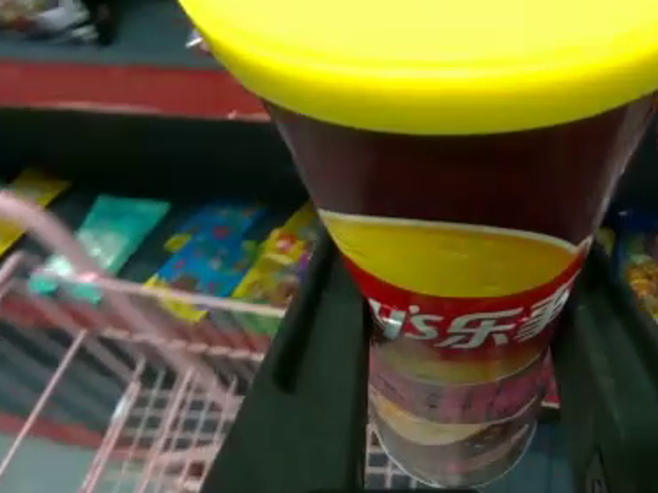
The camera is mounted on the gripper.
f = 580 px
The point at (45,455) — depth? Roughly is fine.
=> 51 in
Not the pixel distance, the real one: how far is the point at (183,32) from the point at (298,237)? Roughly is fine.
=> 15 in
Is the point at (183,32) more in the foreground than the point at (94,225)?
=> yes
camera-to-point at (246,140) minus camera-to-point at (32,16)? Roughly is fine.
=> 14 in
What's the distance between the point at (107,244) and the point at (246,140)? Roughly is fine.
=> 11 in
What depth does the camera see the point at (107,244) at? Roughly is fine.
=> 39 in
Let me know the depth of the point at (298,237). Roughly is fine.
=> 36 in
